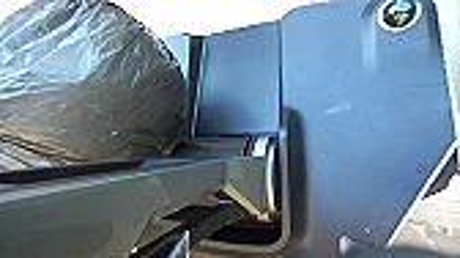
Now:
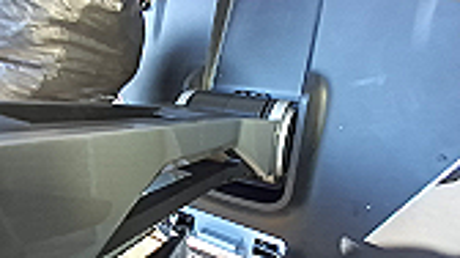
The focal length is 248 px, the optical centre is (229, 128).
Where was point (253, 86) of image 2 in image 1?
[234, 129]
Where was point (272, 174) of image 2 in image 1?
[266, 212]
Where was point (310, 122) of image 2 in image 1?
[293, 154]
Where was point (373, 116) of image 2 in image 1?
[349, 139]
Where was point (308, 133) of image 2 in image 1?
[292, 164]
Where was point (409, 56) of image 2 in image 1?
[366, 81]
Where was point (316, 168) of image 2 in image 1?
[307, 199]
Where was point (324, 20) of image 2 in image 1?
[286, 61]
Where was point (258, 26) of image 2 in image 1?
[229, 74]
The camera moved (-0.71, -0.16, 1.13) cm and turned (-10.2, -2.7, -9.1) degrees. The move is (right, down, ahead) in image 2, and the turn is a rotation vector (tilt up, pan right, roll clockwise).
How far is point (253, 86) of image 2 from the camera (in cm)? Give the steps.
Same point in image 1: (234, 129)
Lens distortion: small
With the camera's turn undone = (234, 129) rotated by (10.2, 2.7, 9.1) degrees = (249, 86)
Parallax in x = 249 - 253 = -4 px, too small to triangulate
Estimated depth ≈ 47.1 cm
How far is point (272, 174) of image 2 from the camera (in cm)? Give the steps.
Same point in image 1: (266, 212)
Lens distortion: small
With the camera's turn undone = (266, 212) rotated by (10.2, 2.7, 9.1) degrees = (266, 171)
Parallax in x = 266 - 272 = -6 px, too small to triangulate
Estimated depth ≈ 33.2 cm
